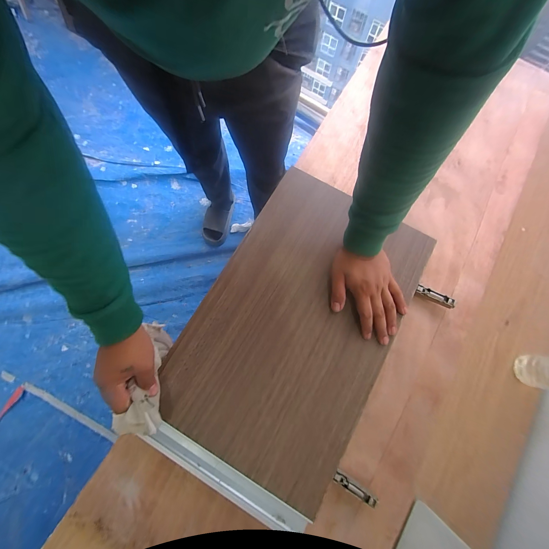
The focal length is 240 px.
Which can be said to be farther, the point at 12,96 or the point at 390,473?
the point at 390,473

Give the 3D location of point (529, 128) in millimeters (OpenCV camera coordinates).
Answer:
(584, -335, 552)

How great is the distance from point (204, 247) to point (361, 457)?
93.6 centimetres

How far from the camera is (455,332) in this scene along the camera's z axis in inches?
17.86

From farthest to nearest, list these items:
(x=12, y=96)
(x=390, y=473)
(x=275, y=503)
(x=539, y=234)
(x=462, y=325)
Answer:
1. (x=539, y=234)
2. (x=462, y=325)
3. (x=390, y=473)
4. (x=275, y=503)
5. (x=12, y=96)

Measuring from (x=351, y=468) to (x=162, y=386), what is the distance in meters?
0.340

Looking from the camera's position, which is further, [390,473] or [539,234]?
[539,234]

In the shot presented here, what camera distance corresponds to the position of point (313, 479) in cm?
36.2

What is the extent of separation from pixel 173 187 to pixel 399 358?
1.153 metres

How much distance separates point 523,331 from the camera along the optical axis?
0.463 m

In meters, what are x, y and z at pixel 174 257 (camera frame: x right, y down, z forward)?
(-0.446, -0.074, 1.078)

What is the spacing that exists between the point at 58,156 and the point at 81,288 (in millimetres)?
142

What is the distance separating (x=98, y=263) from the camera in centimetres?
28.5

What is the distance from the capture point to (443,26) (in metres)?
0.175

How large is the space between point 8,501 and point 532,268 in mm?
1740

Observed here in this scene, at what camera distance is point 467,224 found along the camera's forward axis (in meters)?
0.508

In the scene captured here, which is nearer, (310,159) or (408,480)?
(408,480)

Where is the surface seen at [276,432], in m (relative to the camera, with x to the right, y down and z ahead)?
(0.003, 0.247, 0.375)

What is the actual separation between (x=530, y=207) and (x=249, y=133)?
2.183ft

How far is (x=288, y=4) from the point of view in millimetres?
242

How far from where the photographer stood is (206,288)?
41.25 inches

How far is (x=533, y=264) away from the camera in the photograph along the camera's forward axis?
1.622 ft

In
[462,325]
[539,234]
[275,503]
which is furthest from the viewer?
[539,234]
